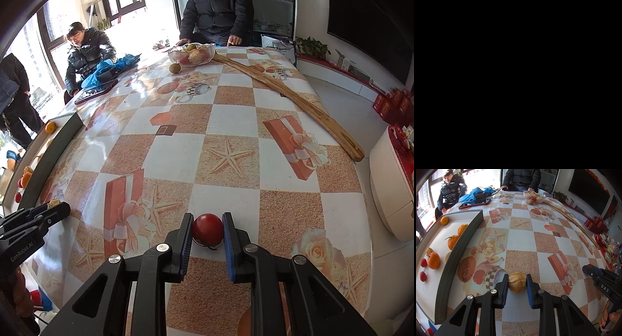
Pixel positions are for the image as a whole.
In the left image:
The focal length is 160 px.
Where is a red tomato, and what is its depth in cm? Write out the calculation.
Pixel: (207, 229)
Edge pixels: (201, 246), (214, 213)
Apparent span = sqrt((214 - 201)^2 + (246 - 213)^2) = 35 px
Real span: about 2.5 cm
Distance = focal length * real span / apparent span = 160 * 2.5 / 35 = 11.4 cm
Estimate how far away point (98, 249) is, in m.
0.118
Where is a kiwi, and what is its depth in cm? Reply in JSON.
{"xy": [175, 68], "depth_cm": 29.5}
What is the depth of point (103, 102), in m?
0.285
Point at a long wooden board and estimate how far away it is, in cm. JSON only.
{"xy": [292, 95], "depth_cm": 20.5}
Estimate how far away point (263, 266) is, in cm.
6.2
